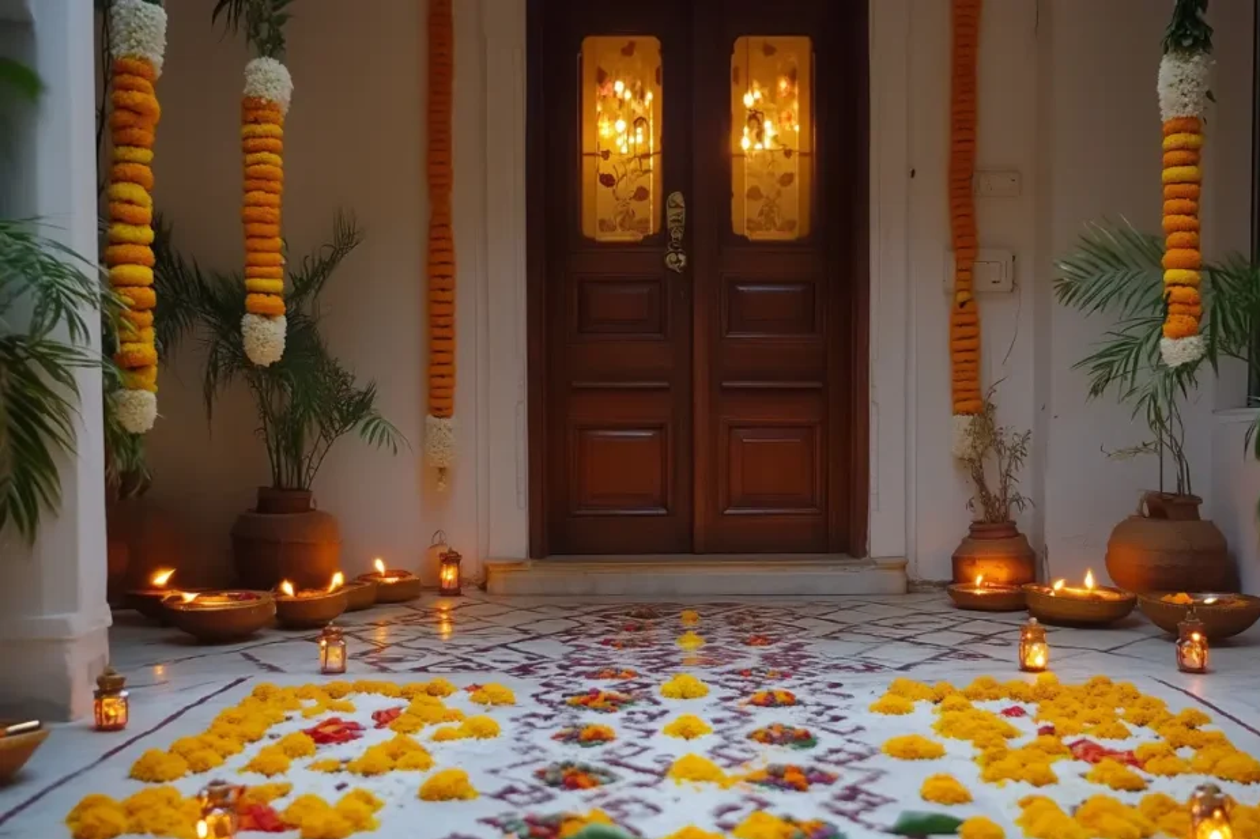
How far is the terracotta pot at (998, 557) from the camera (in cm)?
533.2
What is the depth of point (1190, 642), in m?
3.807
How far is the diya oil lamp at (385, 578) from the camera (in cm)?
524.6
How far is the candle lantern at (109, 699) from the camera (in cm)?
309.2
